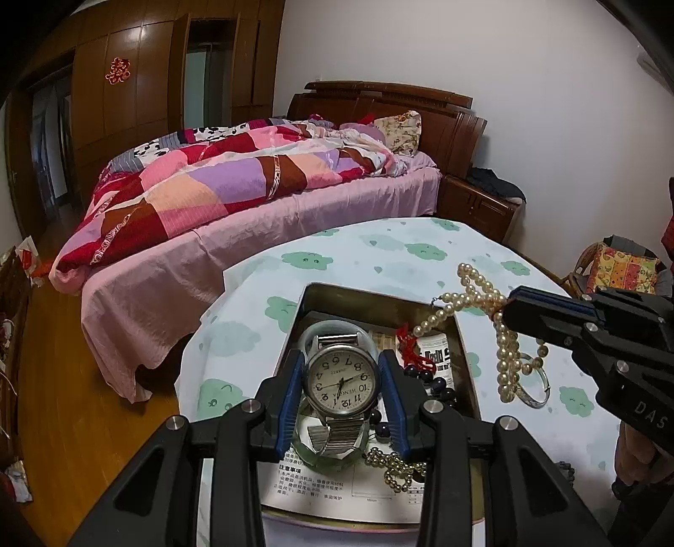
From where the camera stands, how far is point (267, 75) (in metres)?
2.42

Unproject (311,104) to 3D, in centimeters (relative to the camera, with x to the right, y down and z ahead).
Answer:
(-28.9, -189.4, 213.2)

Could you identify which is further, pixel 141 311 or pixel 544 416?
pixel 141 311

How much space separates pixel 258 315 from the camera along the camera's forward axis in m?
0.26

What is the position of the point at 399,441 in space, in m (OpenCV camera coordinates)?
(0.019, 0.048, 0.071)

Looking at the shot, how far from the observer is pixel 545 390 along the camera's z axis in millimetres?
213

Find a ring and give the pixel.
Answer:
(534, 385)

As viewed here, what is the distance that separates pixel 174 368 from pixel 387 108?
7.093 ft

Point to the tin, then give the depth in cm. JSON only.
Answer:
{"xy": [381, 301], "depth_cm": 24.8}

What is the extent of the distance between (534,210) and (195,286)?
6.703ft

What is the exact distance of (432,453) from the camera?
61mm

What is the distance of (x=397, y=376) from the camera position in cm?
9.6

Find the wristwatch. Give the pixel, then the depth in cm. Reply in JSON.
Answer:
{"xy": [342, 380], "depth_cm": 10.9}

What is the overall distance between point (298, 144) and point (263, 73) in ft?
8.47

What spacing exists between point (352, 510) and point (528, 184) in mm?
2025

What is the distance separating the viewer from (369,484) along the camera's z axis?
144 millimetres

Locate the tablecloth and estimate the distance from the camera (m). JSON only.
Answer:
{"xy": [421, 248], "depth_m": 0.400}

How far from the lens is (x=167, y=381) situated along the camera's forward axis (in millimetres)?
754

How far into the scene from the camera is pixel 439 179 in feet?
4.88

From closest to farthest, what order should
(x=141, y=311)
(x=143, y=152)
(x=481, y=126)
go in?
(x=141, y=311), (x=143, y=152), (x=481, y=126)

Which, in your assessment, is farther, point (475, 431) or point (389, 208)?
point (389, 208)
